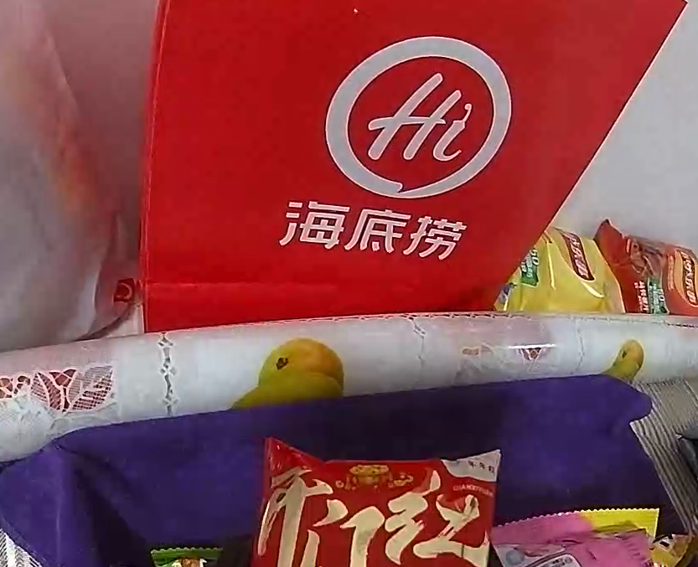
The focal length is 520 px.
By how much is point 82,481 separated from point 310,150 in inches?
6.48

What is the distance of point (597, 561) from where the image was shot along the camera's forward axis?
0.16m

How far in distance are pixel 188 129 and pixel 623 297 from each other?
1.356 ft

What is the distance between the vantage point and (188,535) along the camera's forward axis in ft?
0.65

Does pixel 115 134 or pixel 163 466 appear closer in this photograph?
pixel 163 466

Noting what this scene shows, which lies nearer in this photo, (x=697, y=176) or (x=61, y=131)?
(x=61, y=131)

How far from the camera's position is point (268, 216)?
0.777 feet

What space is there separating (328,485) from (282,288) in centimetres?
17.7

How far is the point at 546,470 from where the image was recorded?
0.28 meters

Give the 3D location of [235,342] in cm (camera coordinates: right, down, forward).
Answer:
(-4.9, 2.4, 21.9)

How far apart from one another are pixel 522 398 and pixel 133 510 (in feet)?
0.73

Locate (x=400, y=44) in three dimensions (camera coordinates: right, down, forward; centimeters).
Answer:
(1.9, -9.6, 18.8)

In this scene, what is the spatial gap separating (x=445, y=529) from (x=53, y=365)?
0.17m

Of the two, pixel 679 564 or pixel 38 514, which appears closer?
pixel 38 514

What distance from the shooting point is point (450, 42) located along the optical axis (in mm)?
192

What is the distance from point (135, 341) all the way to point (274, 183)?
0.295ft

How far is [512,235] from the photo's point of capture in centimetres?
28.7

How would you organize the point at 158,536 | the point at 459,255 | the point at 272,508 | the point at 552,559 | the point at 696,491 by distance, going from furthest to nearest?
the point at 696,491 → the point at 459,255 → the point at 158,536 → the point at 552,559 → the point at 272,508

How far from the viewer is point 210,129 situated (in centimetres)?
19.5

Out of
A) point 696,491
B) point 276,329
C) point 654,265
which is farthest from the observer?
point 654,265

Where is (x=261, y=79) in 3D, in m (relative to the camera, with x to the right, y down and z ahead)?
(-0.033, -0.080, 0.186)

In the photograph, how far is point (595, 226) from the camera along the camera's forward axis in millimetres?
487

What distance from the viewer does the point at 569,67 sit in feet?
0.69
